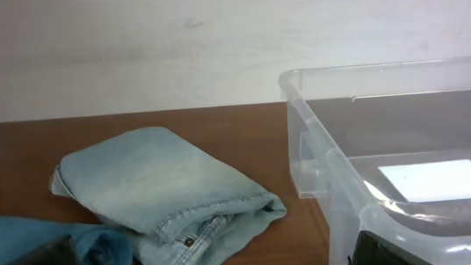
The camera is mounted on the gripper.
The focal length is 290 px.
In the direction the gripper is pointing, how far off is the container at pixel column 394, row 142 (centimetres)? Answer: 29.4 cm
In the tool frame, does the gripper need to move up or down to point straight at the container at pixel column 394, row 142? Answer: Down
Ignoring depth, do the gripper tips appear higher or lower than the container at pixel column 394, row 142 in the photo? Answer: Lower
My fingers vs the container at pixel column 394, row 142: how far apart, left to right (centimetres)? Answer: Right by 25.0 cm
